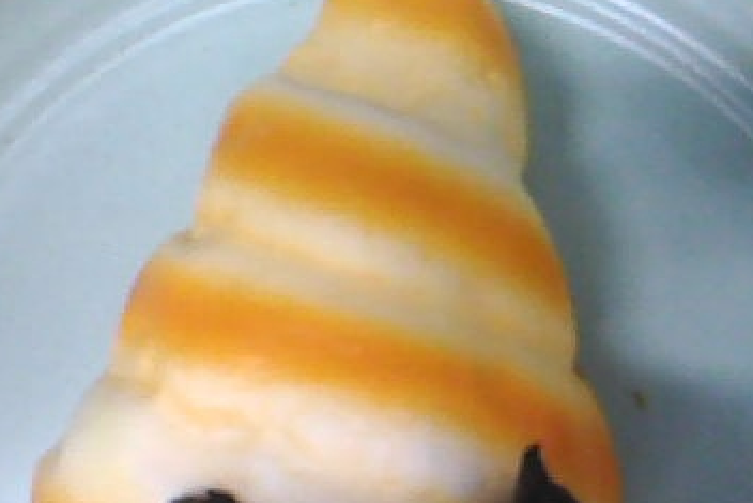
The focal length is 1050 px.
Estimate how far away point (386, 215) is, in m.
0.128
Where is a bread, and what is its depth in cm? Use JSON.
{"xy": [345, 354], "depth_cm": 11.9}
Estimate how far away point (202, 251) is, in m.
0.129
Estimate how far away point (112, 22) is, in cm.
17.0
